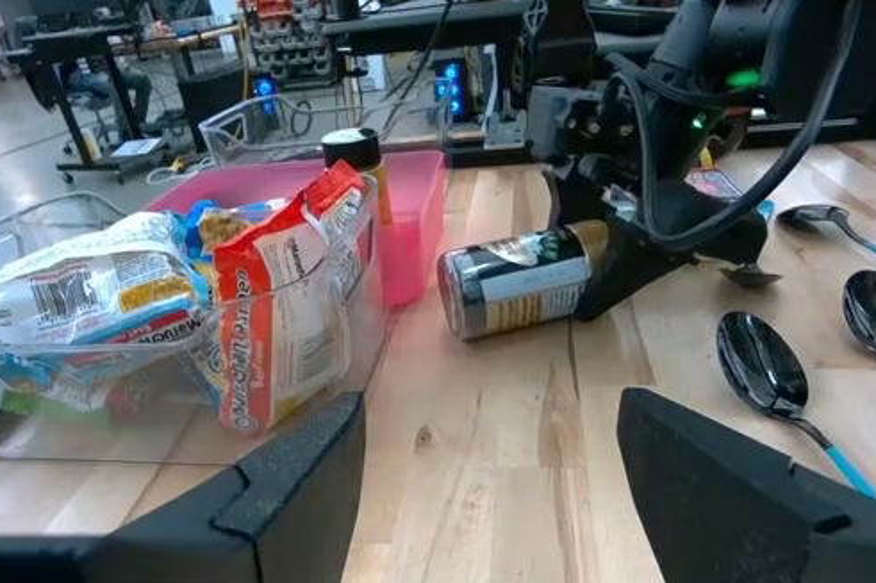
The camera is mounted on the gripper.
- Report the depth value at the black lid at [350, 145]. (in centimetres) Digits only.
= 44.4
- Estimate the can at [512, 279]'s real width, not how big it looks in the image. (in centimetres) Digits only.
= 5.8
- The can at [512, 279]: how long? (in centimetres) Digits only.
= 10.2
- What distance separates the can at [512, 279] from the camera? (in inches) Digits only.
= 14.5
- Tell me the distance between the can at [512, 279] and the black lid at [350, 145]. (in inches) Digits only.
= 6.9
